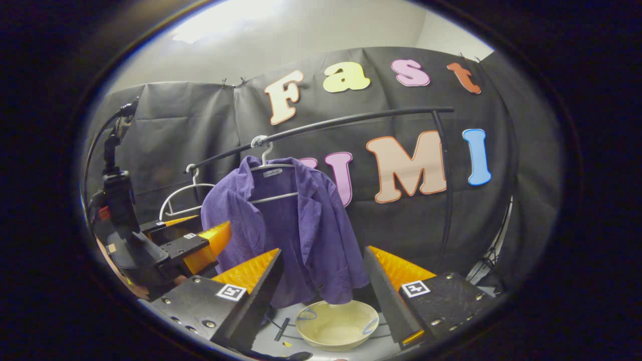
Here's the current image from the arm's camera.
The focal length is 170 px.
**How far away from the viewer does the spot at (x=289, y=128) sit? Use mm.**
774 mm

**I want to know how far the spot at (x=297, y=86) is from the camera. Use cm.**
72.8 cm

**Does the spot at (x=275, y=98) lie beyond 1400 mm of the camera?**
No

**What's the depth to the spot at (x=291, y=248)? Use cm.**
45.9 cm

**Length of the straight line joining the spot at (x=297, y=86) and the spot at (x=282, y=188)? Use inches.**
27.1 in

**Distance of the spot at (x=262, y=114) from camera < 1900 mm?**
Yes

